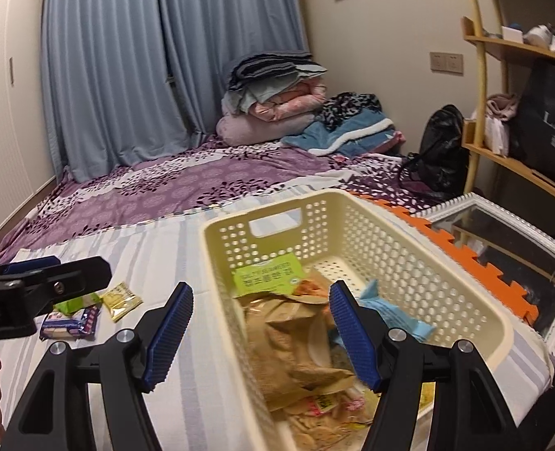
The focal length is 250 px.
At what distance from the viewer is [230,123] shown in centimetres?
136.0

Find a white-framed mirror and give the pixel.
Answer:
(507,245)

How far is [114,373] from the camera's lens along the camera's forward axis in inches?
2.04

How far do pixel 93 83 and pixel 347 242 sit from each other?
1.670m

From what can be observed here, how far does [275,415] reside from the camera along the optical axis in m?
0.173

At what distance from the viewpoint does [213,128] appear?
1566 mm

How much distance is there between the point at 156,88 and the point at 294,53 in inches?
33.16

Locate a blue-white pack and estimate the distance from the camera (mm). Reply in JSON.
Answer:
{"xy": [66, 324], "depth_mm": 249}

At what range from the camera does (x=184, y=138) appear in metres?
1.421

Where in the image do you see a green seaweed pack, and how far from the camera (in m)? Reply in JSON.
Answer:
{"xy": [268, 277], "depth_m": 0.296}

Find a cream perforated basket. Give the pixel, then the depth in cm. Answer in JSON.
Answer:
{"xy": [437, 261], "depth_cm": 19.1}

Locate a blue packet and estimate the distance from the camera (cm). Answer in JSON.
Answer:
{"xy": [397, 318], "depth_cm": 18.4}

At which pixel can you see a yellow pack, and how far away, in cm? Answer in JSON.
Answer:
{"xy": [121, 301], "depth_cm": 30.9}

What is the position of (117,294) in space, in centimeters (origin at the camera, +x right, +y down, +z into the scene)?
(-24.4, 10.8, 32.0)

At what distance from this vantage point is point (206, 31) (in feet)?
4.045

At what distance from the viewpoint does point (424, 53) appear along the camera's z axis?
0.761 m

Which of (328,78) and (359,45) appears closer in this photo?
(359,45)

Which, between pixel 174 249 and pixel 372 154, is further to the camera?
pixel 372 154

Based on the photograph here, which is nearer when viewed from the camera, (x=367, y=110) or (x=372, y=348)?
(x=372, y=348)

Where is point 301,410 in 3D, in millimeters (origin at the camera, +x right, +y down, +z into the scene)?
(22, 147, 160)

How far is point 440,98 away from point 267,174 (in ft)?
2.740

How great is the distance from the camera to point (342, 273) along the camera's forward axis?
1.115ft

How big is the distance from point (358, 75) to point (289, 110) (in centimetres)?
47.6
